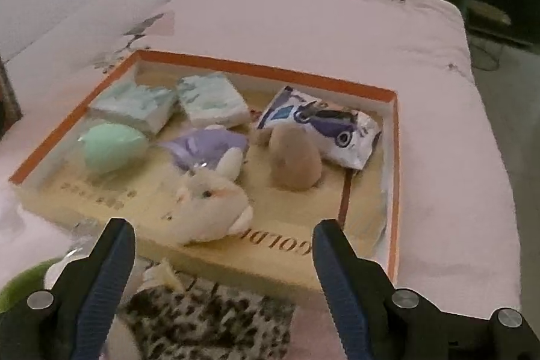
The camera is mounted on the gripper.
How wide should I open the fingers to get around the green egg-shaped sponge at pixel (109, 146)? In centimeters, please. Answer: About 5.6cm.
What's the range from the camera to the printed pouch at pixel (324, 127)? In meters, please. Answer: It's about 0.305m away.
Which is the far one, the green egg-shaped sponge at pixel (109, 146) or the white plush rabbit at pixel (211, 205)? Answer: The green egg-shaped sponge is the farther one.
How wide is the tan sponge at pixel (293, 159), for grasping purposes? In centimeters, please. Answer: It measures about 4.1cm.
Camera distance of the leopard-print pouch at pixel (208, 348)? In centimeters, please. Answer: That's 16.9cm.
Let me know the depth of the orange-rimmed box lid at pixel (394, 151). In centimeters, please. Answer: Around 29.9cm.
